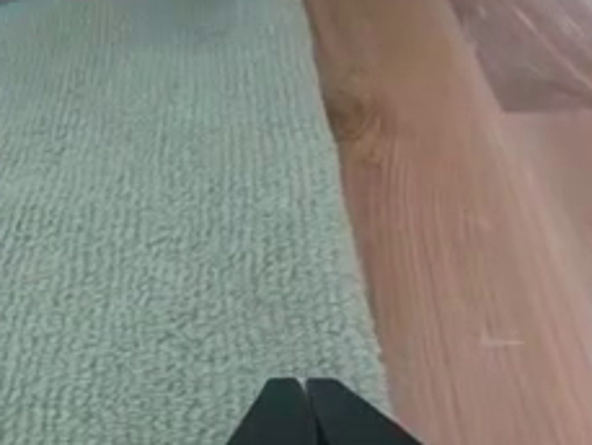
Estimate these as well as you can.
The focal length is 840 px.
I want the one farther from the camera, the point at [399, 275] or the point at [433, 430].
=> the point at [399, 275]
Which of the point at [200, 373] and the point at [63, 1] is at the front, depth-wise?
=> the point at [200, 373]
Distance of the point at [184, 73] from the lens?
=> around 20.4 cm
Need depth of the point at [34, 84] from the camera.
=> around 20.2 cm
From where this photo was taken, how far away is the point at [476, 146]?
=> around 17.8 cm
